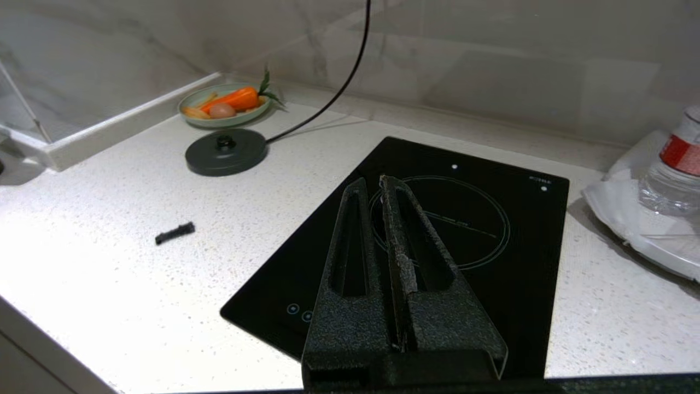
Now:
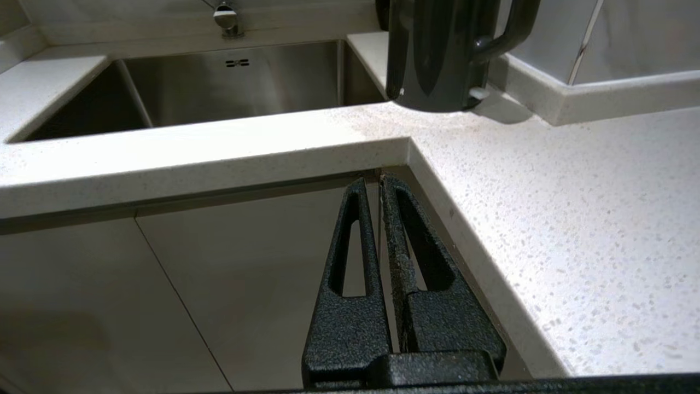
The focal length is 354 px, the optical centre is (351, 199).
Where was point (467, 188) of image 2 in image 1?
[240, 254]
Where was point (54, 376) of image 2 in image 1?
out of view
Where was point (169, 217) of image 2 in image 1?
hidden
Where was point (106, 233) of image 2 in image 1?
out of view
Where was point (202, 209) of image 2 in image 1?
hidden
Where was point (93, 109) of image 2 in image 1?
out of view
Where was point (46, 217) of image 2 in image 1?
out of view
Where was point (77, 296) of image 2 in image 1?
out of view
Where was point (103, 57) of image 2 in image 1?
out of view
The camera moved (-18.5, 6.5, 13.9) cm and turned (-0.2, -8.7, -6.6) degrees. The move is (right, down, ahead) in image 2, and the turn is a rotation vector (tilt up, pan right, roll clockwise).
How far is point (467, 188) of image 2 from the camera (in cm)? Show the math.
In image 1: (240, 254)
Lens distortion: small
Corrected for the turn = (240, 254) rotated by (0.2, 8.7, 6.6) degrees = (291, 241)
Disparity in x = 291 − 467 = -176 px
Pixels from centre = 291 − 351 = -60 px
Depth = (focal length × move right − pixels from centre × move ahead) / disparity = (354 × (-18.5) − (-60) × 13.9) / (-176) = (-6549 − (-834)) / (-176) = -5715 / (-176) = 32.5 cm
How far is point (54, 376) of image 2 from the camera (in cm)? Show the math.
In image 1: out of view, so can't triangulate
Depth by eye ≈ 59.0 cm
